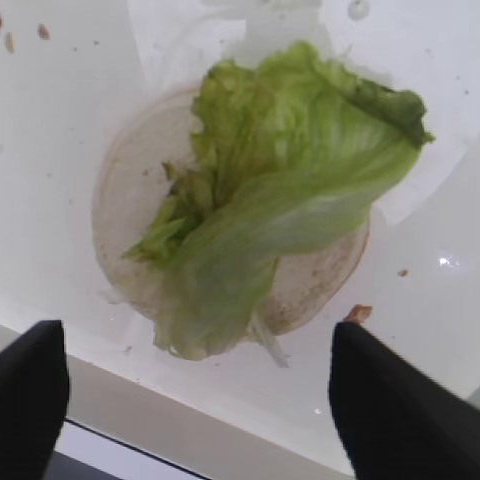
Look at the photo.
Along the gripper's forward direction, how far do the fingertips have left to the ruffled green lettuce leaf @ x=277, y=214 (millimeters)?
Close to 25 mm.

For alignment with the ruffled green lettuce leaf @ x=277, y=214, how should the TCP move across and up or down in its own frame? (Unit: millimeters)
The alignment correction needed for the ruffled green lettuce leaf @ x=277, y=214 in the gripper's frame is 21 mm right and 29 mm up.

